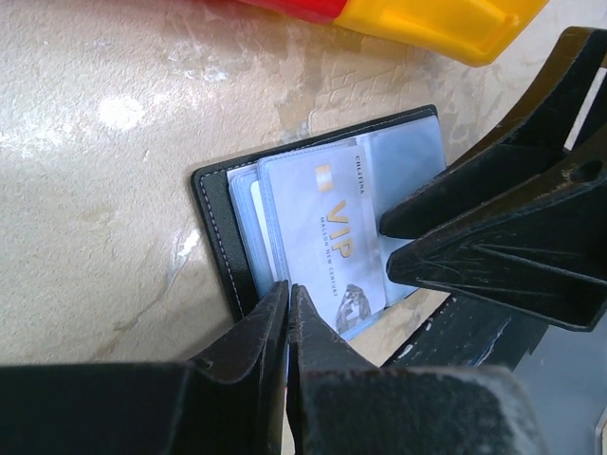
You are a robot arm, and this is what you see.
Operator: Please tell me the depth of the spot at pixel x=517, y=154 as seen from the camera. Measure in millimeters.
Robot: 167 mm
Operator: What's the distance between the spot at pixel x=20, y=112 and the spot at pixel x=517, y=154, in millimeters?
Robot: 188 mm
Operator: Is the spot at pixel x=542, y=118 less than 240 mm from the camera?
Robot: yes
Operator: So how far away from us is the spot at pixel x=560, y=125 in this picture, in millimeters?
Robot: 161 mm
